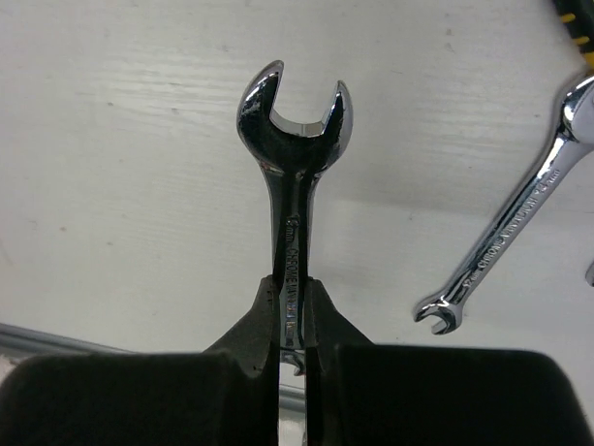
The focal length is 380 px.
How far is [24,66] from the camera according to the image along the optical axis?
0.598ft

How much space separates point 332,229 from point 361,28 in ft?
0.31

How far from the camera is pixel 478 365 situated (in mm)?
34

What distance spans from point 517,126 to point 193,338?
0.775 ft

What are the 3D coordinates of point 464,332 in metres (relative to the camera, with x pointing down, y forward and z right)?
(0.063, 0.218, 0.097)

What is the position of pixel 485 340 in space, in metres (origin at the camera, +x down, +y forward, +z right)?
(0.068, 0.218, 0.109)

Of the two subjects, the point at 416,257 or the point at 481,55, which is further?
the point at 416,257

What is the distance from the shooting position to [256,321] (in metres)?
0.10

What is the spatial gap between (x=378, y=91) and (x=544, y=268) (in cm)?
12.0

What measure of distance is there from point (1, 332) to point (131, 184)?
0.23 metres

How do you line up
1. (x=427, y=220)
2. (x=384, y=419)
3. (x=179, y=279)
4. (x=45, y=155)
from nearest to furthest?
(x=384, y=419) < (x=427, y=220) < (x=45, y=155) < (x=179, y=279)

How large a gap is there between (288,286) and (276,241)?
0.66 inches

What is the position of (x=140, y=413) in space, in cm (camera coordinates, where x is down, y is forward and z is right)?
(1.6, 3.1, -1.3)

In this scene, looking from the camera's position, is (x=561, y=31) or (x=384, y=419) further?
(x=561, y=31)

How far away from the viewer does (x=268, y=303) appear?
111 millimetres

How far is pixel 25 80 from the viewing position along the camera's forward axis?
186mm

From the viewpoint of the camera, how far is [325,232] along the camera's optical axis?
19.9 centimetres

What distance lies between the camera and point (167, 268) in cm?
23.7

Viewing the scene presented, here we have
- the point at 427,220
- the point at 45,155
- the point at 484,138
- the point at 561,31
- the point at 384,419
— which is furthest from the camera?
the point at 45,155

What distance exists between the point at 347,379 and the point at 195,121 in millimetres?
167

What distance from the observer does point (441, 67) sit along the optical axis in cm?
14.7

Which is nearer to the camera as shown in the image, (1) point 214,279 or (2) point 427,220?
(2) point 427,220

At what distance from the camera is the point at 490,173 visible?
16.5 centimetres
